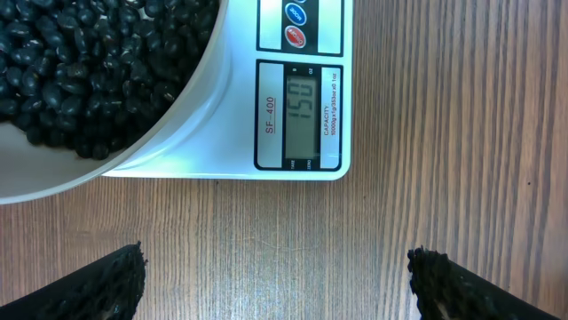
Question: need to line up on the white scale near (272, 136), how much each way
Answer: 0.7 cm to the left and 0.7 cm up.

Question: i need the depth for the white scale near (272, 136)
Answer: 17.8 cm.

